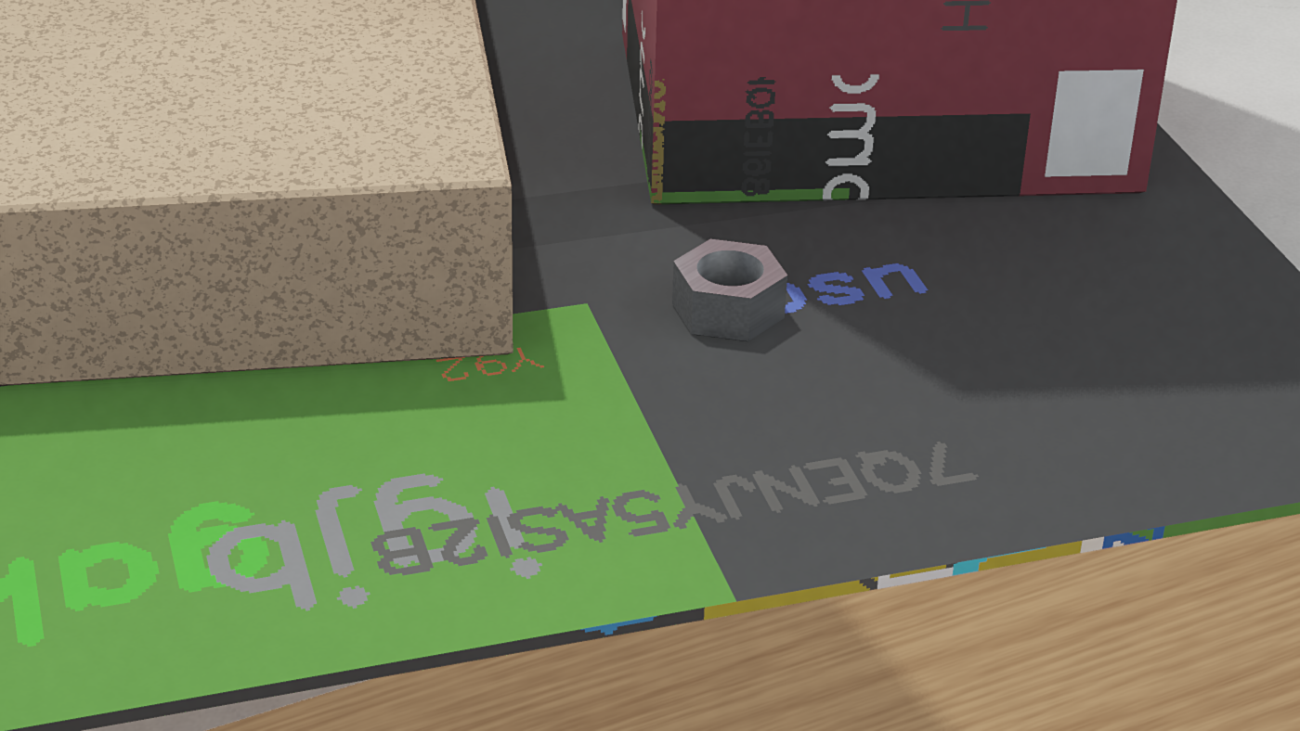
the nut at (x=729, y=289)-the point at (x=580, y=123) closer to camera:
nut at (x=729, y=289)
the point at (x=454, y=99) depth (cm):
38.1
the point at (x=476, y=128) depth from viewpoint (cm):
37.3
the point at (x=139, y=73) depth (from camera) (cm):
38.5
measured depth of the point at (x=1231, y=574) (cm):
183.5
